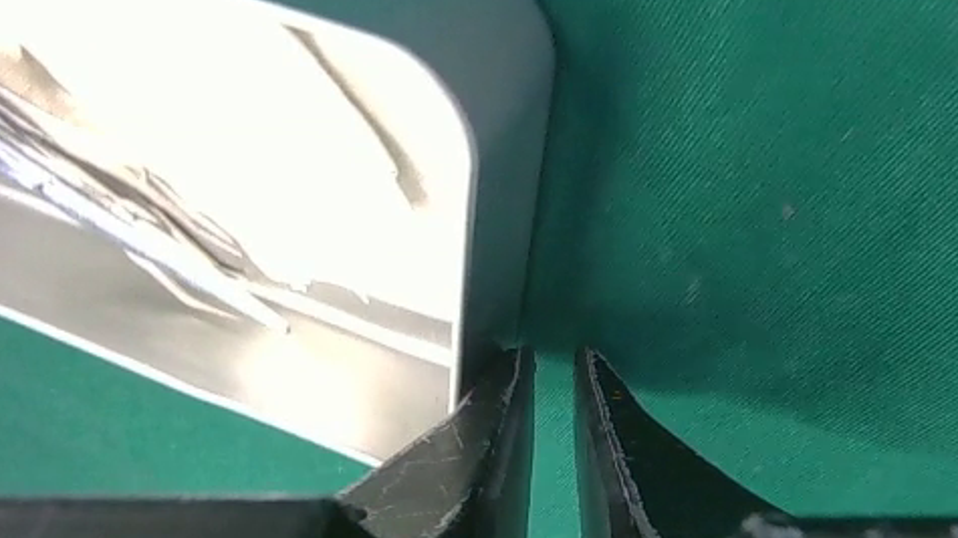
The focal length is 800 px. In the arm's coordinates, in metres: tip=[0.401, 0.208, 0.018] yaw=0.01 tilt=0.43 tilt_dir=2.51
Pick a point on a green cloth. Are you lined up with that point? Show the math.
Green cloth: at (866, 170)
Spot straight below the gripper: (563, 342)
Error right in the picture ≈ 0.046 m
Error up in the picture ≈ 0.049 m
Picture right, in the arm's axes = (cos(yaw), sin(yaw)) = (cos(0.01), sin(0.01)) = (1.000, 0.010)
Picture up, in the arm's axes = (-sin(yaw), cos(yaw)) = (-0.010, 1.000)
Move = error right × picture right + error up × picture up = 0.046 × (1.000, 0.010) + 0.049 × (-0.010, 1.000) = (0.046, 0.049) m
New position = tip + move = (0.401, 0.208) + (0.046, 0.049) = (0.447, 0.257) m
Length of the move = √(0.046² + 0.049²) = 0.067 m
Lined up (within 0.02 m)? 0.067 ≥ 0.02, so no
